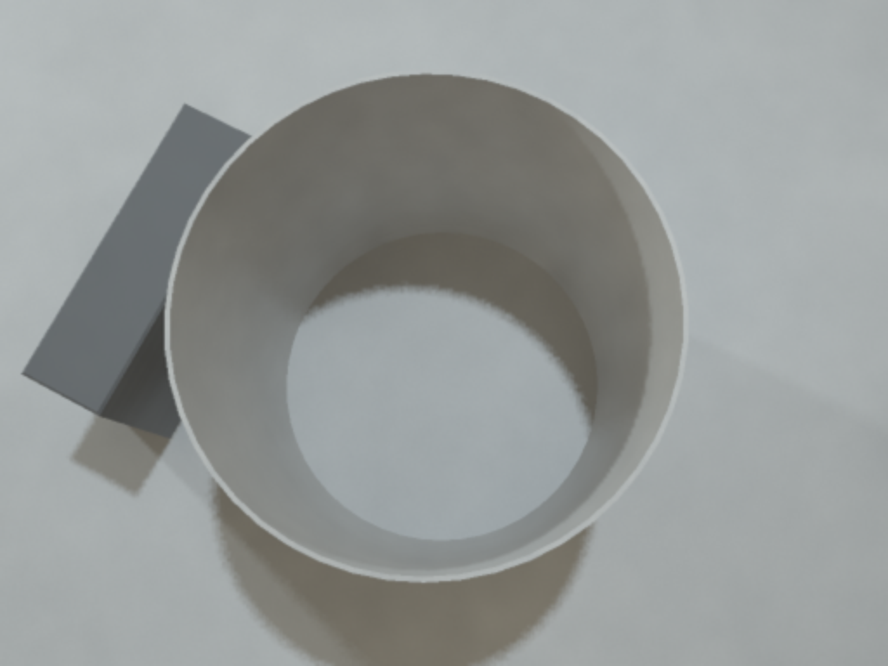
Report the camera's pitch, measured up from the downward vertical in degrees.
12

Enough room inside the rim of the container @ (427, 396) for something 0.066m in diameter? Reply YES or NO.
YES

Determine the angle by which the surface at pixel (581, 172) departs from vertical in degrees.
2

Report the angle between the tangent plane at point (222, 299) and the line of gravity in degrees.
3

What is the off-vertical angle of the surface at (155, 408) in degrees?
0

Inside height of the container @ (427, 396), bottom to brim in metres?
0.100

